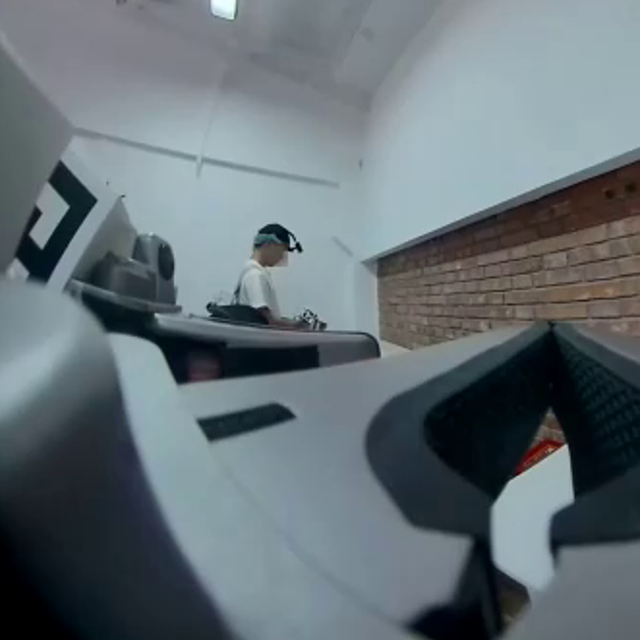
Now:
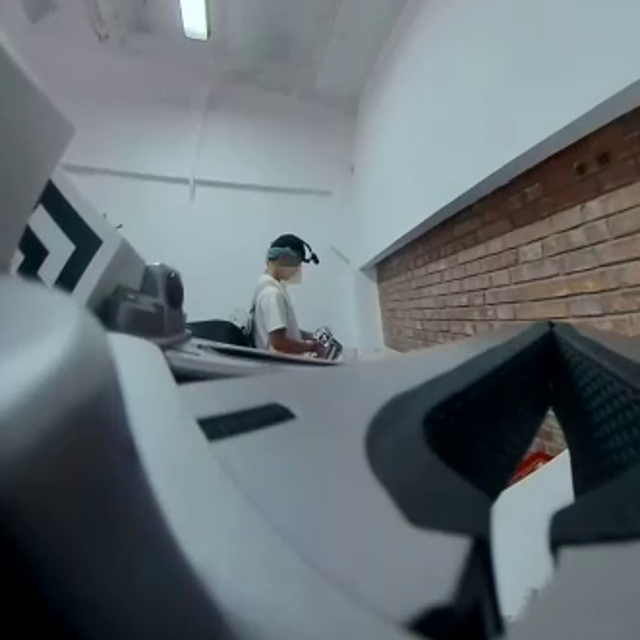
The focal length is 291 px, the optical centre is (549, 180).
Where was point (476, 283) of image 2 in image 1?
[495, 284]
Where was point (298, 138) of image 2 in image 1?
[309, 126]
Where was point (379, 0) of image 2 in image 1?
[409, 3]
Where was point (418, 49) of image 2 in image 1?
[450, 59]
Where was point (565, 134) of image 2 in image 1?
[604, 165]
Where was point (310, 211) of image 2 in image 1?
[314, 201]
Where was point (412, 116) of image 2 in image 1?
[441, 124]
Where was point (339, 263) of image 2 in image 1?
[342, 255]
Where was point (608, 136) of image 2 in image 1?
[635, 170]
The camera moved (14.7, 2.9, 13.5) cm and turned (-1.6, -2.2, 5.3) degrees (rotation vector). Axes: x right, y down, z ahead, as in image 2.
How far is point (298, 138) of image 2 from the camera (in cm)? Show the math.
In image 1: (309, 126)
Lens distortion: too large to triangulate
Depth by eye: about 243.0 cm
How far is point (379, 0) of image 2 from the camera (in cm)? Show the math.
In image 1: (409, 3)
Lens distortion: too large to triangulate
Depth by eye: about 189.0 cm
